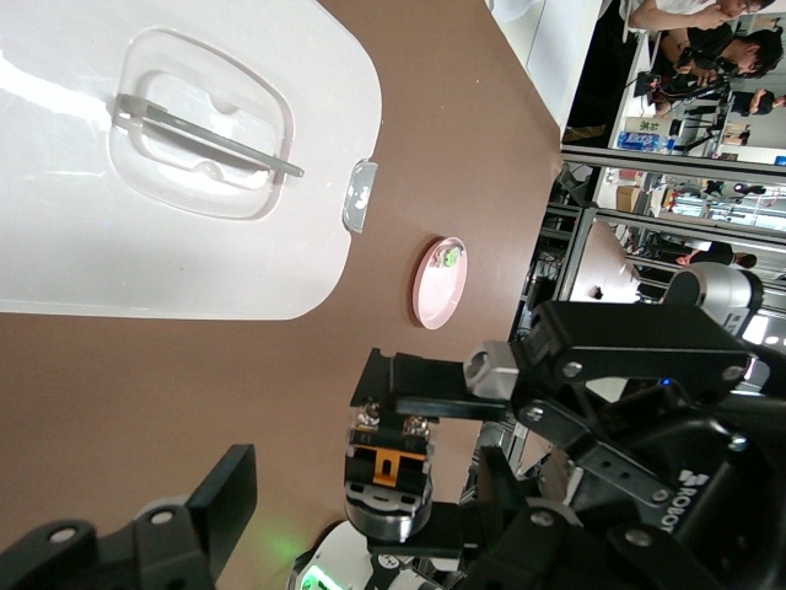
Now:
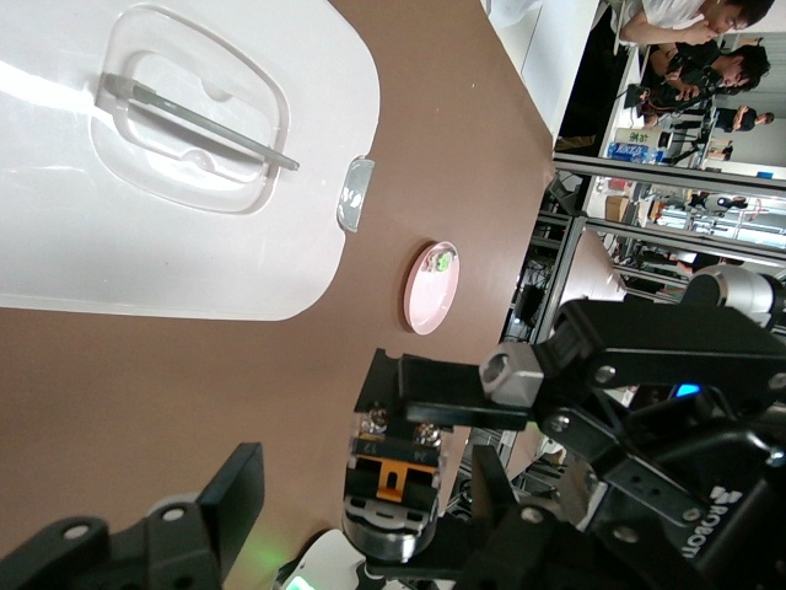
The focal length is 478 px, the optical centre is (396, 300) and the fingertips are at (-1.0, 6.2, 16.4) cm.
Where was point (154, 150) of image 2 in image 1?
[167, 163]
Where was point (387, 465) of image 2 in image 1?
[381, 453]
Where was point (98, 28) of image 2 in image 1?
[114, 54]
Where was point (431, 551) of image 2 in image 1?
[427, 533]
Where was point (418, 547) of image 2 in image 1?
[414, 528]
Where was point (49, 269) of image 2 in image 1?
[72, 278]
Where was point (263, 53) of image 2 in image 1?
[267, 66]
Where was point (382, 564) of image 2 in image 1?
[382, 544]
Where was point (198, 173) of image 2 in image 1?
[208, 183]
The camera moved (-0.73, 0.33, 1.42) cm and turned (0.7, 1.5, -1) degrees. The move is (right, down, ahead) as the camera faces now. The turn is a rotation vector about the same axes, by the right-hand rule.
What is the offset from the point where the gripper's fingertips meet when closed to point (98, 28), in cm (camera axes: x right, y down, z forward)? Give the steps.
In image 1: (114, 54)
Lens distortion: small
With the camera's turn undone = (114, 54) rotated by (-0.7, -1.5, 1) degrees = (103, 52)
Parallax in y = 52 - 28 = 24 px
Pixels from centre = 52 - 300 = -248 px
Depth = (focal length * move down - pixels from centre * move ahead) / parallax = (478 * 0.33 - (-248) * 1.42) / 24 = (157.74 - (-352.16)) / 24 = 509.9 / 24 = 21.2 cm
Right of the camera ≈ -13.4 cm
Down from the camera ≈ -12.2 cm
Offset = (right, down, depth) - fingertips = (-13.4, -12.2, 21.2) - (-1.0, 6.2, 16.4) = (-12.4, -18.4, 4.8) cm
Between the fingers? no
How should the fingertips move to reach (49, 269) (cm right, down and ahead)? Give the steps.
In image 1: (72, 278)
Lens distortion: small
With the camera's turn undone = (72, 278) rotated by (-0.7, -1.5, 1) degrees = (54, 278)
Parallax in y = 278 - 269 = 9 px, too small to triangulate
Depth ≈ 23.1 cm
Right of the camera ≈ -17.0 cm
Down from the camera ≈ -1.5 cm
Offset = (right, down, depth) - fingertips = (-17.0, -1.5, 23.1) - (-1.0, 6.2, 16.4) = (-16.0, -7.7, 6.7) cm
Between the fingers? no
